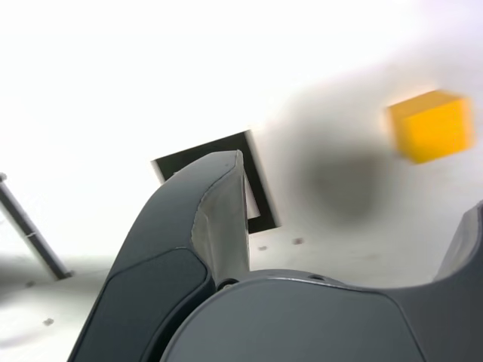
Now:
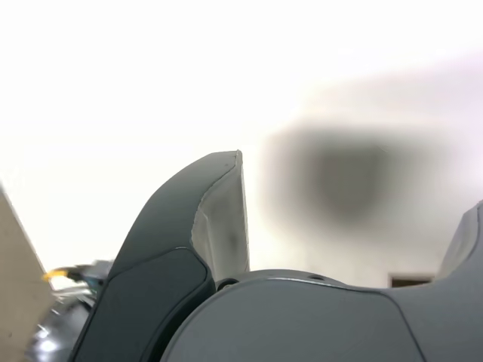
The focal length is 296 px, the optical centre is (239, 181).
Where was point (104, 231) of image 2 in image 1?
out of view
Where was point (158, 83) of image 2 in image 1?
out of view
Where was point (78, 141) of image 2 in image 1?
out of view
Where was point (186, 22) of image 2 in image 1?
out of view
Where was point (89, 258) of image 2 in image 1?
out of view
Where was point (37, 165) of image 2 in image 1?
out of view
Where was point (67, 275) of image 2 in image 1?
out of view
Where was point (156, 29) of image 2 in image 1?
out of view
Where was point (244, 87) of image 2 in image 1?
out of view
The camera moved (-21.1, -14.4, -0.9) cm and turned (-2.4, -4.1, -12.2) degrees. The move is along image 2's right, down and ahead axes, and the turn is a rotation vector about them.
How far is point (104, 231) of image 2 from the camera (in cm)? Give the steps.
In image 1: out of view, so can't triangulate
Depth ≈ 37.1 cm
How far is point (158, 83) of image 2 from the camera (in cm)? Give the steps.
In image 1: out of view, so can't triangulate
Depth ≈ 27.5 cm
